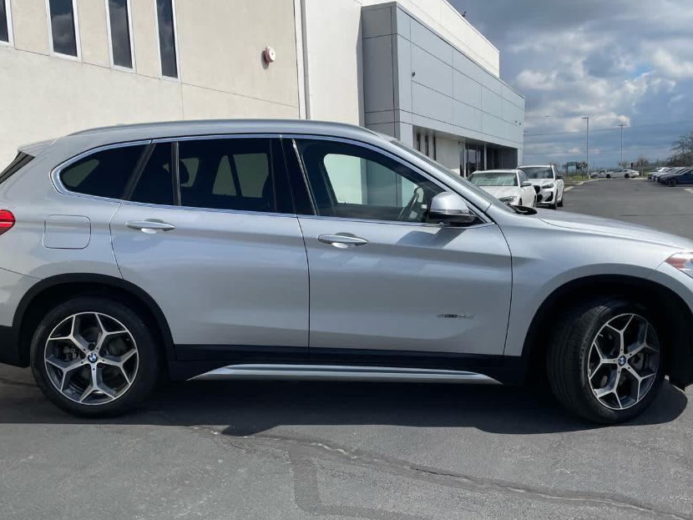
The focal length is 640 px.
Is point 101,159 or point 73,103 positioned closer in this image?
point 101,159

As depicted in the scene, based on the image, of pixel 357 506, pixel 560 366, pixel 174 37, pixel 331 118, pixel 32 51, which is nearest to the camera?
pixel 357 506

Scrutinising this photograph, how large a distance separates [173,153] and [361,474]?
233 centimetres

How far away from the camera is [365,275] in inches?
151

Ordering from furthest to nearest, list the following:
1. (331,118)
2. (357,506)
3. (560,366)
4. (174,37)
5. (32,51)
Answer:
(331,118)
(174,37)
(32,51)
(560,366)
(357,506)

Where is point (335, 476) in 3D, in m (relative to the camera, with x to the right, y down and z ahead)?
(-0.06, 1.15, 3.38)

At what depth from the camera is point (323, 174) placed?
4.10 meters

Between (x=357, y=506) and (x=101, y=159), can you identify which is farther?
(x=101, y=159)

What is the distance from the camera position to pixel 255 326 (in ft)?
13.1

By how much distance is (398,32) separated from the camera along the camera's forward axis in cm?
1943

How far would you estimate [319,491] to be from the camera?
3229 millimetres

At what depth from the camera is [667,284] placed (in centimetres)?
377

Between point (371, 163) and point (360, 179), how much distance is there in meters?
0.14

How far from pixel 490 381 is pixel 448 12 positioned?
3020 cm

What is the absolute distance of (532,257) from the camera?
3796mm

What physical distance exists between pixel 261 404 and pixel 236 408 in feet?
0.58

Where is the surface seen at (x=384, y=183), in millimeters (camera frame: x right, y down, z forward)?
(239, -484, 4018)

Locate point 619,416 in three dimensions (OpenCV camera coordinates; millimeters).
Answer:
(1680, 959, 3907)

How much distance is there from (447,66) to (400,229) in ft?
79.0

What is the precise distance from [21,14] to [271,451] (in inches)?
270

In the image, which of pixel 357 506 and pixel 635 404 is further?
pixel 635 404

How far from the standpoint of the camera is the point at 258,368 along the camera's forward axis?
402cm

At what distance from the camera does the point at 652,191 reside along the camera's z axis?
41.2 meters
